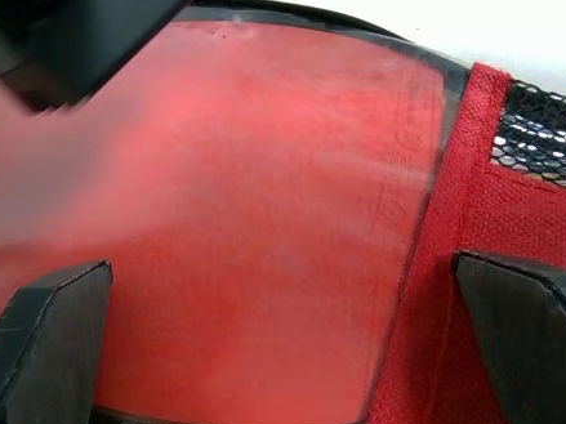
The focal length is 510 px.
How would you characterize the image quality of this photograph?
The image is somewhat soft, with the dark part at the upper left out of focus and a pale glare on the red surface.

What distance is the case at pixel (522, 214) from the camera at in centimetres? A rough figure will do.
Around 12 cm.

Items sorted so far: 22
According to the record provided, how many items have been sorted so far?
22 items

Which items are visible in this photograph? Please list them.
Red panel with dark edging, red fabric with black mesh, dark gripper parts

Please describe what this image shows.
The image shows a close view of a smooth red surface with a dark border beside a piece of red woven fabric with black mesh, with dark gripper parts at the edges of the frame.

